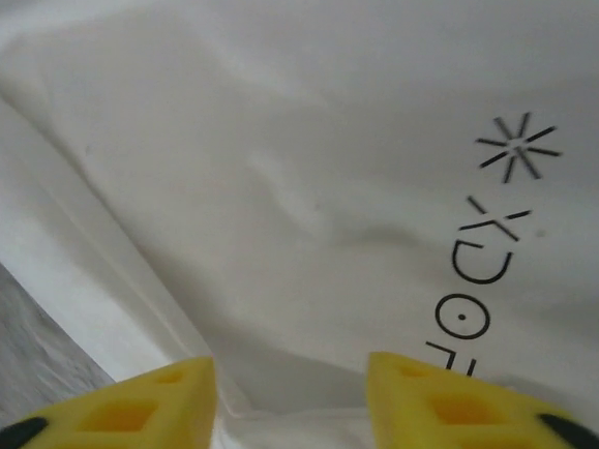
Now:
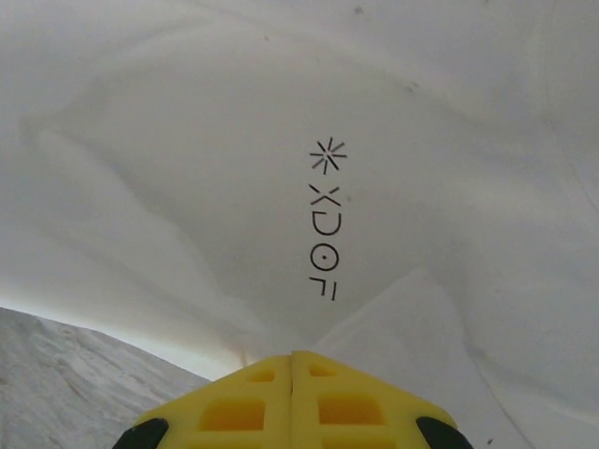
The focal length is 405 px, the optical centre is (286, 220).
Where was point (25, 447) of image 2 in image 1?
out of view
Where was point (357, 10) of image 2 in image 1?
out of view
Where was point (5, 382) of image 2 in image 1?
[4, 409]
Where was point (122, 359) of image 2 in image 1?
hidden
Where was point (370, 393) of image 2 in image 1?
on the gripper
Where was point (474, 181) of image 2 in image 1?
out of view
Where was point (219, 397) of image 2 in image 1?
on the gripper
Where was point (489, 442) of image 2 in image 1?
out of view
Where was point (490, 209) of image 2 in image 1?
out of view
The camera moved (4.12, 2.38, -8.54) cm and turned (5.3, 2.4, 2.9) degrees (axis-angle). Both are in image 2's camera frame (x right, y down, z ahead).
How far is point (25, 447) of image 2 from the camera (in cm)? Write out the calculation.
In image 1: out of view, so can't triangulate
Estimated depth ≈ 32.2 cm
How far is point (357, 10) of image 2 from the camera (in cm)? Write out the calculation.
In image 1: out of view, so can't triangulate
Estimated depth ≈ 17.3 cm
